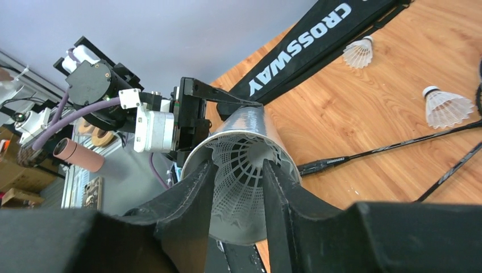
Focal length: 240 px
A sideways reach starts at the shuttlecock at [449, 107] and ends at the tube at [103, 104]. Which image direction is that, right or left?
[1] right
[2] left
[2] left
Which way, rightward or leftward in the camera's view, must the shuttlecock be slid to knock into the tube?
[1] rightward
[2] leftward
[2] leftward
